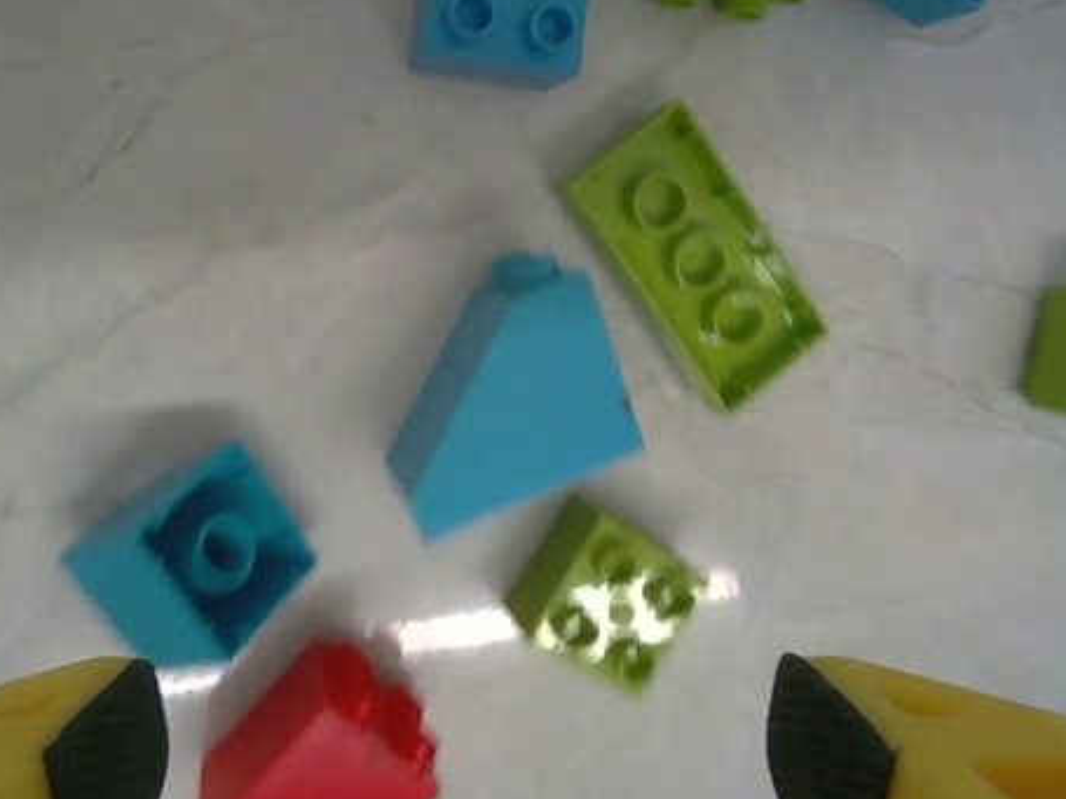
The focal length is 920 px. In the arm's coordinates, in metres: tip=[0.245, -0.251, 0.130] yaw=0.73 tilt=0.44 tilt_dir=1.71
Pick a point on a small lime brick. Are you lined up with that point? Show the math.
Small lime brick: at (607, 598)
Going straight down, the gripper lands at: (333, 475)
Gap right in the image: about 0.056 m
Gap up in the image: about -0.026 m
Image right, in the arm's axes = (cos(yaw), sin(yaw)) = (cos(0.73), sin(0.73)) = (0.745, 0.667)
Image up, in the arm's axes = (-sin(yaw), cos(yaw)) = (-0.667, 0.745)
Move = gap right * image right + gap up * image up = 0.056 * (0.745, 0.667) + (-0.026) * (-0.667, 0.745) = (0.059, 0.018) m
Goal = tip + move = (0.245, -0.251) + (0.059, 0.018) = (0.304, -0.233) m
Length of the move = sqrt(0.059^2 + 0.018^2) = 0.062 m
Lined up (within 0.02 m)? 0.062 >= 0.02, so no
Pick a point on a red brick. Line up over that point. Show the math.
Red brick: at (315, 781)
Going straight down, the gripper lands at: (333, 475)
Gap right in the image: about -0.008 m
Gap up in the image: about -0.054 m
Image right, in the arm's axes = (cos(yaw), sin(yaw)) = (cos(0.73), sin(0.73)) = (0.745, 0.667)
Image up, in the arm's axes = (-sin(yaw), cos(yaw)) = (-0.667, 0.745)
Move = gap right * image right + gap up * image up = -0.008 * (0.745, 0.667) + (-0.054) * (-0.667, 0.745) = (0.030, -0.046) m
Goal = tip + move = (0.245, -0.251) + (0.030, -0.046) = (0.275, -0.297) m
Length of the move = sqrt(0.030^2 + (-0.046)^2) = 0.055 m
Lined up before the move (within 0.02 m)? 0.055 >= 0.02, so no
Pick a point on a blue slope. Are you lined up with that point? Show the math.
Blue slope: at (518, 399)
Going straight down, the gripper lands at: (333, 475)
Gap right in the image: about 0.032 m
Gap up in the image: about 0.019 m
Image right, in the arm's axes = (cos(yaw), sin(yaw)) = (cos(0.73), sin(0.73)) = (0.745, 0.667)
Image up, in the arm's axes = (-sin(yaw), cos(yaw)) = (-0.667, 0.745)
Move = gap right * image right + gap up * image up = 0.032 * (0.745, 0.667) + 0.019 * (-0.667, 0.745) = (0.011, 0.035) m
Goal = tip + move = (0.245, -0.251) + (0.011, 0.035) = (0.256, -0.216) m
Length of the move = sqrt(0.011^2 + 0.035^2) = 0.037 m
Lined up (within 0.02 m)? 0.037 >= 0.02, so no
